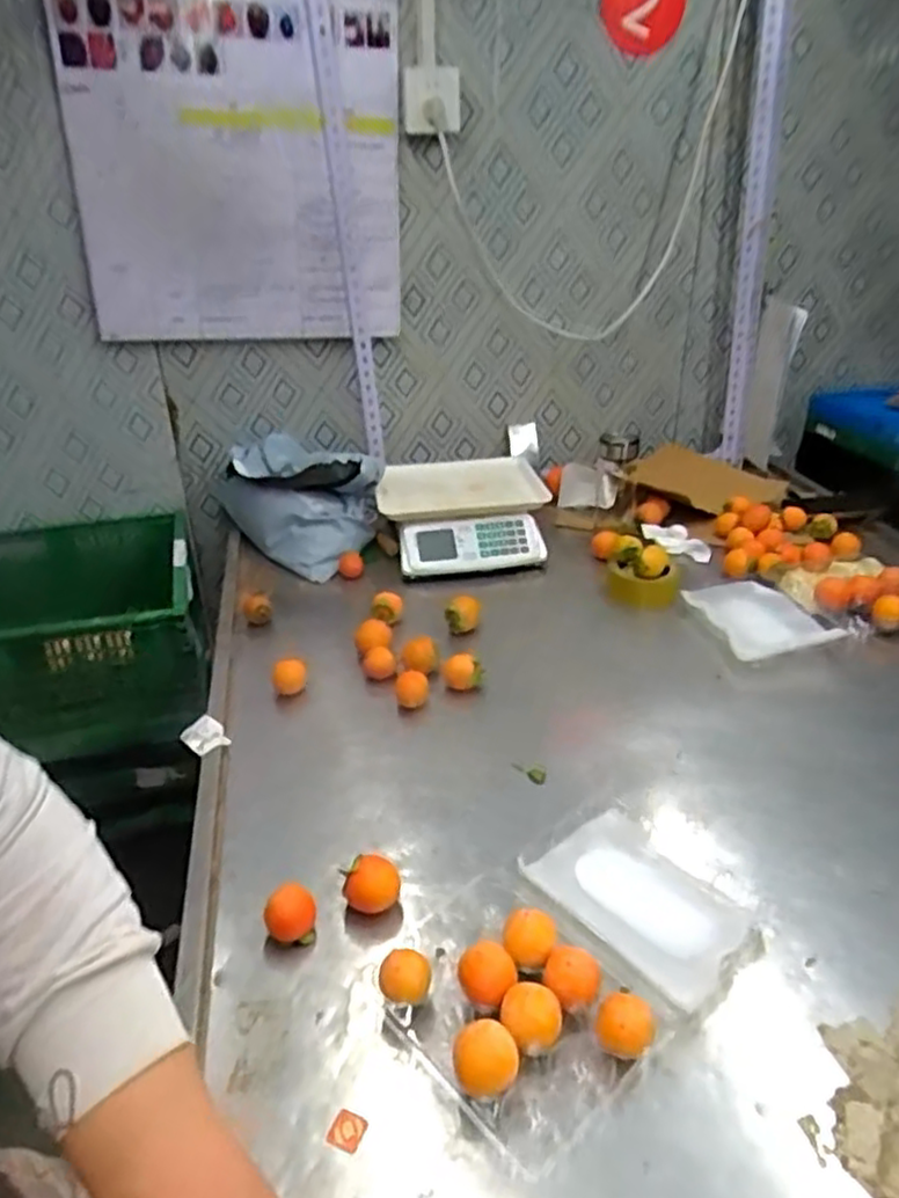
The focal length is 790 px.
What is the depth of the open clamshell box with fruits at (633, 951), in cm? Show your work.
Edge pixels: (460, 1119), (706, 883)
Actual size ~ 27.4 cm
Size in the image = sqrt((706 - 460)**2 + (1119 - 883)**2) = 341 px
Depth = focal length * actual size / size in the image = 790 * 27.4 / 341 = 63.5 cm
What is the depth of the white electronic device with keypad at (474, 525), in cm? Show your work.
Edge pixels: (376, 500), (551, 500)
Actual size ~ 29.0 cm
Size in the image = 551 - 376 = 175 px
Depth = focal length * actual size / size in the image = 790 * 29.0 / 175 = 130.9 cm
